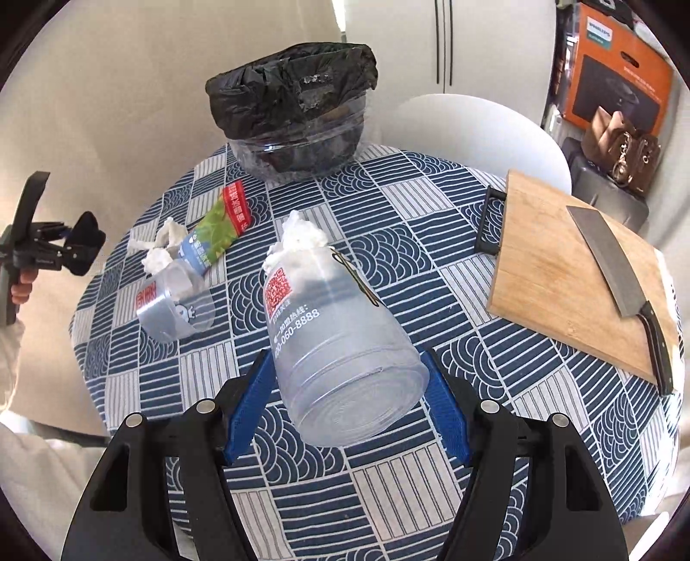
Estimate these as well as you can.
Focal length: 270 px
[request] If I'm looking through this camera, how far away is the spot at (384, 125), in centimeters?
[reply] Approximately 46.3 centimeters.
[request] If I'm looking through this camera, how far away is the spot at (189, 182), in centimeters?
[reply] Approximately 45.1 centimeters.
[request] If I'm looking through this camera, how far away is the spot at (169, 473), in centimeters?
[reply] Approximately 17.1 centimeters.
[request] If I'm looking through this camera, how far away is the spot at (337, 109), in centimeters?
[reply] Approximately 27.2 centimeters.
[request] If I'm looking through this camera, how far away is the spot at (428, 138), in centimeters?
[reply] Approximately 45.5 centimeters.
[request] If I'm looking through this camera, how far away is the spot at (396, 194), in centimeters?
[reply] Approximately 33.0 centimeters.
